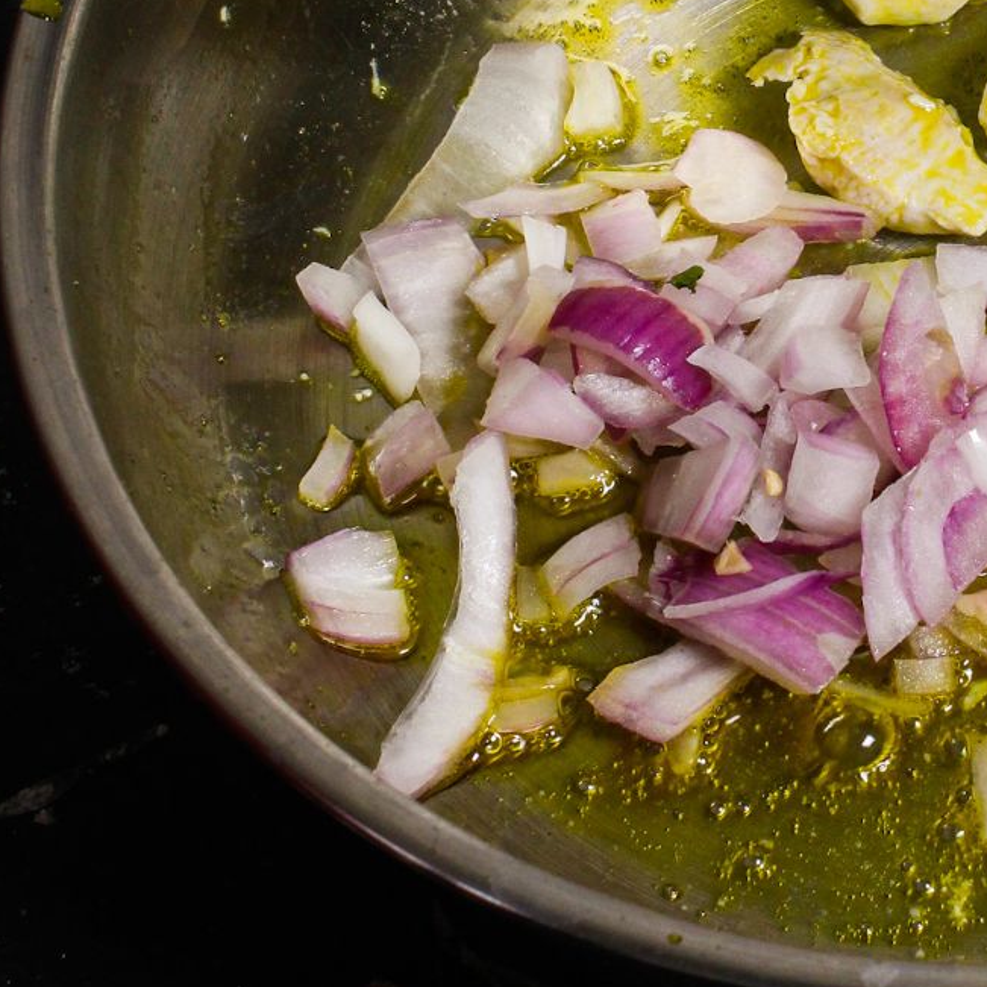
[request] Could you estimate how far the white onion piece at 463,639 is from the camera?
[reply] Approximately 0.396 meters.
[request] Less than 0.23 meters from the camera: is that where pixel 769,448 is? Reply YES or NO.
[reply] NO
